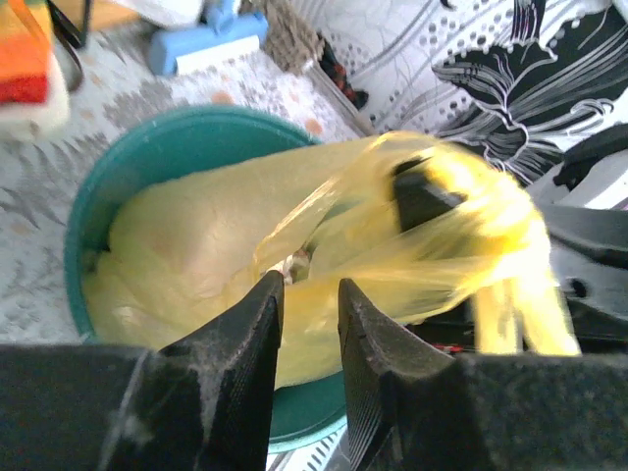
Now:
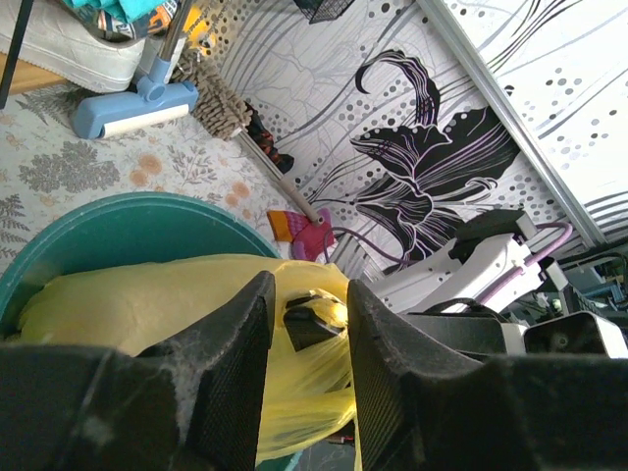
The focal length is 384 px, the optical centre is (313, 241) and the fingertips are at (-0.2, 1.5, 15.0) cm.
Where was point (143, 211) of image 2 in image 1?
[215, 126]
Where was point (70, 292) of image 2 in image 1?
[147, 206]
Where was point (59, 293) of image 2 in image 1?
[138, 208]
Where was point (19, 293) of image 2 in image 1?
[106, 204]
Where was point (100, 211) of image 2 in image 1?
[173, 125]
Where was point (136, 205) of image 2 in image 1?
[207, 119]
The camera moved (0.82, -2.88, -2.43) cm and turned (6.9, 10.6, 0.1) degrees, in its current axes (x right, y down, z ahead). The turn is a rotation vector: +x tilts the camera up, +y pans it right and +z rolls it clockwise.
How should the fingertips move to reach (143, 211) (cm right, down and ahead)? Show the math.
Same point in image 1: (215, 126)
Lens distortion: small
With the camera's turn undone = (215, 126) rotated by (-6.9, -10.6, -0.1) degrees = (139, 169)
Shift in y = 169 − 211 = -42 px
Pixels from centre = 169 − 241 = -72 px
Depth = (focal length × move down − pixels from centre × move ahead) ÷ shift = (384 × (-2.88) − (-72) × (-2.43)) ÷ (-42) = (-1105.92 − 174.96) ÷ (-42) = -1280.88 ÷ (-42) = 30.5 cm
Right of the camera ≈ -13.7 cm
Down from the camera ≈ -2.4 cm
Offset = (right, down, depth) − fingertips = (-13.7, -2.4, 30.5) − (-0.2, 1.5, 15.0) = (-13.5, -3.9, 15.5) cm
Would the fingertips close on that exact spot? no
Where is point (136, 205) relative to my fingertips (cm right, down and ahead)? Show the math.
Same point in image 1: (207, 119)
Lens distortion: small
With the camera's turn undone = (207, 119) rotated by (-6.9, -10.6, -0.1) degrees = (130, 162)
Shift in y = 162 − 205 = -43 px
Pixels from centre = 162 − 241 = -79 px
Depth = (focal length × move down − pixels from centre × move ahead) ÷ shift = (384 × (-2.88) − (-79) × (-2.43)) ÷ (-43) = (-1105.92 − 191.97) ÷ (-43) = -1297.89 ÷ (-43) = 30.2 cm
Right of the camera ≈ -14.1 cm
Down from the camera ≈ -2.9 cm
Offset = (right, down, depth) − fingertips = (-14.1, -2.9, 30.2) − (-0.2, 1.5, 15.0) = (-13.9, -4.4, 15.2) cm
Would the fingertips close on that exact spot? no
